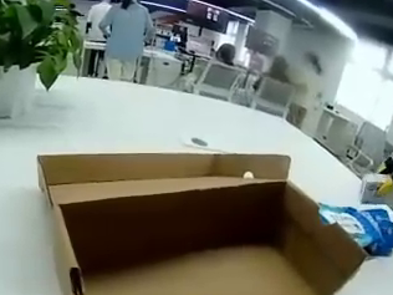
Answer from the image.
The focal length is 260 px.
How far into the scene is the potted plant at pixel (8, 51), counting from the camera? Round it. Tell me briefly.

Depth: 39 cm.

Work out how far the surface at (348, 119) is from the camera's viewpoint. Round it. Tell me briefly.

382 cm from the camera.

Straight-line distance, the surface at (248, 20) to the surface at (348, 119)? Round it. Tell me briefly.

Close to 323 cm.

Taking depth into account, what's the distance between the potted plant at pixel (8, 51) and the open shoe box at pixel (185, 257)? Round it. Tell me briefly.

About 48 cm.

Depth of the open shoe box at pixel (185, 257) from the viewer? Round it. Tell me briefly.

Roughly 28 cm from the viewpoint.

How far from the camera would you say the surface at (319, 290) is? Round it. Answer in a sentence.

Its depth is about 28 cm.

